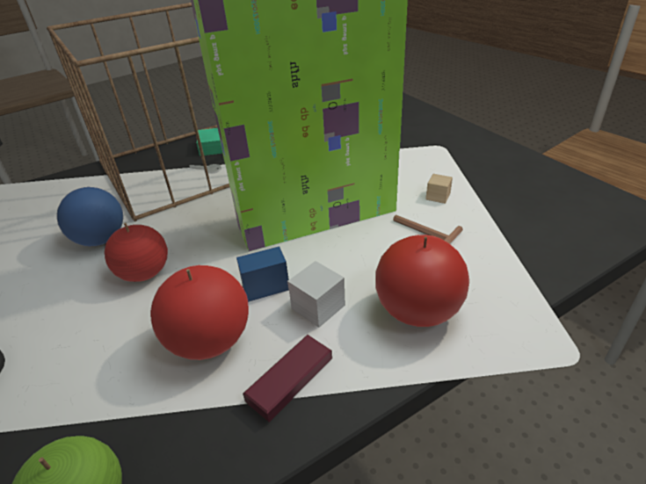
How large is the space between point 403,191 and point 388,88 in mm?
165

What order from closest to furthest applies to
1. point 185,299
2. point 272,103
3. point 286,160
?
point 185,299 → point 272,103 → point 286,160

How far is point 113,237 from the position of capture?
0.456 m

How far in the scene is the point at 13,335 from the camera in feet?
1.420

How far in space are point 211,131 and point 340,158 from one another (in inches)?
12.26

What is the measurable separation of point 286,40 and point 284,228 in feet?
0.644

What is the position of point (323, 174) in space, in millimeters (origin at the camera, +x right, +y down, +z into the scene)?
(0, -72, 486)

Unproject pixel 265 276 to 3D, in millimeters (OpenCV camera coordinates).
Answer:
(-54, 32, 438)

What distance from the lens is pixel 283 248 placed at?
512 millimetres

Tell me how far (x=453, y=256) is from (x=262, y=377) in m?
0.183

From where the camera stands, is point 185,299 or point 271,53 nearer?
point 185,299

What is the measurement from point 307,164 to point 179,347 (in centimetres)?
21.8

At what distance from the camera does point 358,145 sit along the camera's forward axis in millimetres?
481

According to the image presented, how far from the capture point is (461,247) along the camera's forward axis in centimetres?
49.6

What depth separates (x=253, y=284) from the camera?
0.439 meters

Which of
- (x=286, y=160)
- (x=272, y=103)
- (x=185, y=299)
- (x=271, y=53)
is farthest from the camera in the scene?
(x=286, y=160)

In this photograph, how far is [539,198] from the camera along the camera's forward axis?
0.562 metres

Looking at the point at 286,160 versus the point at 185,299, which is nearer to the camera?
the point at 185,299

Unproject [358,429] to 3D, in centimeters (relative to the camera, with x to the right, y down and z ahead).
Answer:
(2.6, 13.9, 34.1)

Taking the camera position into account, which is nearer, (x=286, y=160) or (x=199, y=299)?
(x=199, y=299)

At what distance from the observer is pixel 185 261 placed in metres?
0.504

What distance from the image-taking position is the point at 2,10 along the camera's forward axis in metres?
2.026

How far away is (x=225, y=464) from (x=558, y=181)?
20.20 inches
